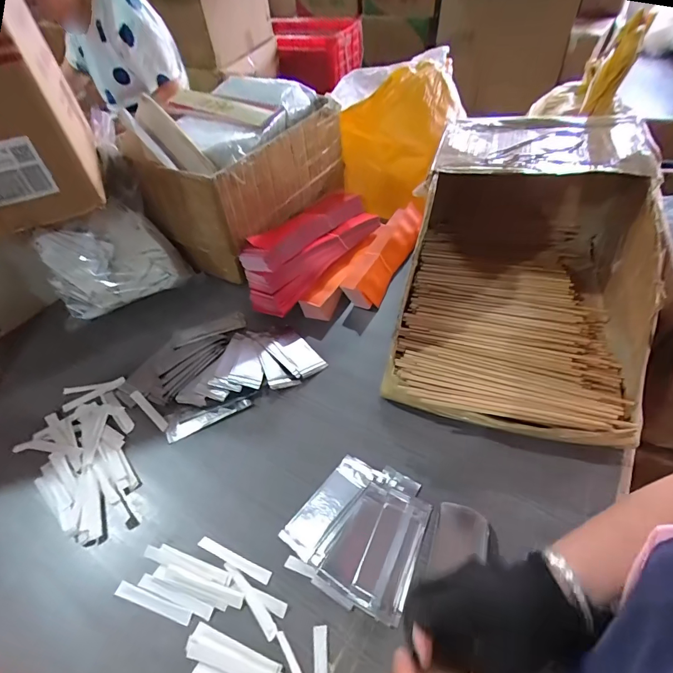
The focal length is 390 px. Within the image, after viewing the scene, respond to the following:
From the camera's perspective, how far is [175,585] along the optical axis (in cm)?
41.6

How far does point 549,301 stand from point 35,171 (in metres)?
0.750

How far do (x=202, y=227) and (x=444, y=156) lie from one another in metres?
0.420

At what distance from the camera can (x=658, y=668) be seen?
0.678 feet

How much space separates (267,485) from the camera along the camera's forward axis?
0.488 metres

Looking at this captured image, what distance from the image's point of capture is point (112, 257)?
68.0 centimetres

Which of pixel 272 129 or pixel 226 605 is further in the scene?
pixel 272 129

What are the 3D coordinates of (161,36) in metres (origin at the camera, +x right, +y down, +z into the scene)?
(-0.501, -0.857, 1.117)

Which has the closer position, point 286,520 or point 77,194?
point 286,520

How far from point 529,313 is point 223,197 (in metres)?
0.516

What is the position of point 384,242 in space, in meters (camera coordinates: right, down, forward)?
(0.092, -0.182, 0.752)

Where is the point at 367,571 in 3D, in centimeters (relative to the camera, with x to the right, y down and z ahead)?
(3.2, 24.6, 40.8)

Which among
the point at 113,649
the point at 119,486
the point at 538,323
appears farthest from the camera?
the point at 538,323

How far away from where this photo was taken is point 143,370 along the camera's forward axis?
2.035 feet

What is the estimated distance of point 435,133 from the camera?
2.928 feet

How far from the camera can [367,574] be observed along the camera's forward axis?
1.334ft

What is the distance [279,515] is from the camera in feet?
1.525

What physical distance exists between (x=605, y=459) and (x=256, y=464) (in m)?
0.428

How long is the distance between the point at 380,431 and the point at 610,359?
0.342 metres

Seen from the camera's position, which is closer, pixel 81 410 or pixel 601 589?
pixel 601 589

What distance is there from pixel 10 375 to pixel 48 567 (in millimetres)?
351

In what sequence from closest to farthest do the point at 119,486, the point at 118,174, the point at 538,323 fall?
the point at 119,486
the point at 538,323
the point at 118,174

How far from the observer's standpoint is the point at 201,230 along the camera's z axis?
70.0cm
